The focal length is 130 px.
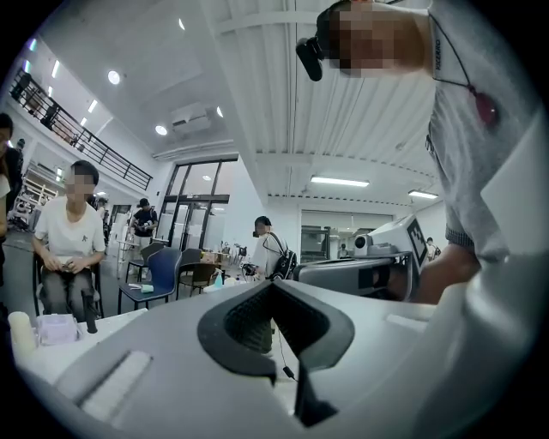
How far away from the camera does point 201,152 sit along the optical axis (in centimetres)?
497.3

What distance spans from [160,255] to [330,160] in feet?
9.431

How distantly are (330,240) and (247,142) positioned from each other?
3.684 metres

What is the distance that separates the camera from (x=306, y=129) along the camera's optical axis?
1.706 m

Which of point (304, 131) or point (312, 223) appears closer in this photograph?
point (304, 131)

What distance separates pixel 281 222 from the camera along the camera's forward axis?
396.8 centimetres

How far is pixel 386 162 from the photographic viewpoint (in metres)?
1.998

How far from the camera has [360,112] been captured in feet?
4.085

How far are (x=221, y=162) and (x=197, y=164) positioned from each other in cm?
127.9

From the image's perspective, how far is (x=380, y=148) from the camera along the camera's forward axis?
173.2 centimetres

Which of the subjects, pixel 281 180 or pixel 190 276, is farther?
pixel 281 180

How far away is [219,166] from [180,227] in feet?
9.810

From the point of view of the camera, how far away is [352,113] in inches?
50.96

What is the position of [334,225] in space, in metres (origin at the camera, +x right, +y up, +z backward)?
(2.106, -0.320, -4.057)

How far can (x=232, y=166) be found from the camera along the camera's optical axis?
5.127 meters

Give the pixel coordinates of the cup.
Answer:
[20, 330]

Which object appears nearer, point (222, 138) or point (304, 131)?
point (304, 131)

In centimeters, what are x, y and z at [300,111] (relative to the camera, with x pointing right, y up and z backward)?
(38.4, 137.3, -141.9)
